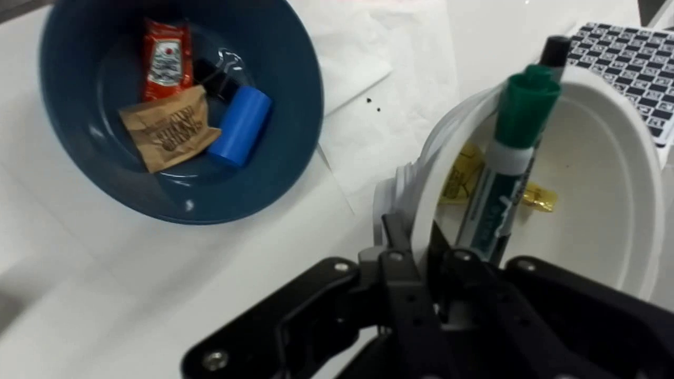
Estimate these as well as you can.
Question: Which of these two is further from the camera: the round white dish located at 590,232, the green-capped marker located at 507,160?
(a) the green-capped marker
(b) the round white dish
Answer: (b) the round white dish

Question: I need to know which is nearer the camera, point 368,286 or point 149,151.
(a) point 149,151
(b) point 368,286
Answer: (b) point 368,286

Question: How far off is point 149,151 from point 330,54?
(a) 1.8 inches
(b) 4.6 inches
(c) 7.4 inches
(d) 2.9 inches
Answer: (c) 7.4 inches

